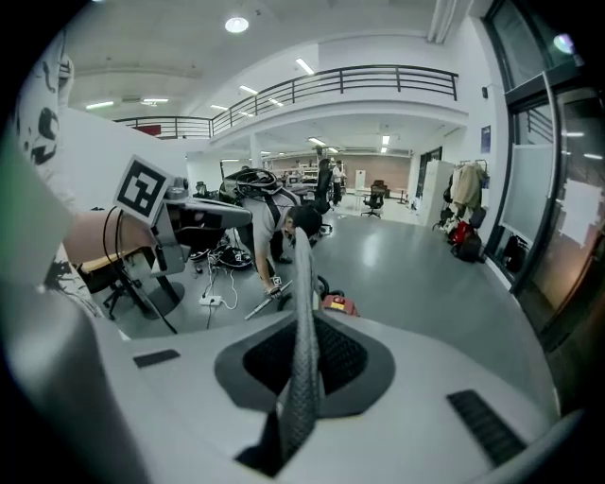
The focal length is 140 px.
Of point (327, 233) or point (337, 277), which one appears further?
point (327, 233)

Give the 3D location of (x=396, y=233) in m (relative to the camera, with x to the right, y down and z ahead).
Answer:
(1.698, -0.119, 2.481)

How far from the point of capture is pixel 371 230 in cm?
265.4

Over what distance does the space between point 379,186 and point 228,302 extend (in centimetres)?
432.9

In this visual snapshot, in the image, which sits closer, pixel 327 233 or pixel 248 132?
pixel 327 233

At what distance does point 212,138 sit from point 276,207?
6.35 metres

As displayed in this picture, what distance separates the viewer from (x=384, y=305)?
1.10 meters

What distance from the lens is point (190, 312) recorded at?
1.03 metres

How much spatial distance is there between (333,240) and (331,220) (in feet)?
3.29

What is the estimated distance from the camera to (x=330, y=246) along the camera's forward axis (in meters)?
2.10

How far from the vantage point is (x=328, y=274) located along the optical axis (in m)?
1.52

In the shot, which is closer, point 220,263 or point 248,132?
point 220,263

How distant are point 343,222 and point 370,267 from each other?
1.61 meters

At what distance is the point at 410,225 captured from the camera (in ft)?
9.45

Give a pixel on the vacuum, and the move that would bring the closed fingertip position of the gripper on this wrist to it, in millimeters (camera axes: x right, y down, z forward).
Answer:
(338,303), offset (163, 272, 574)

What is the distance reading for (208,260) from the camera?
168.7 cm

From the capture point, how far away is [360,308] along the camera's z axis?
110.4cm

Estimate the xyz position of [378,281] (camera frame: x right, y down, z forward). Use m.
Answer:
(0.749, 0.438, 1.395)
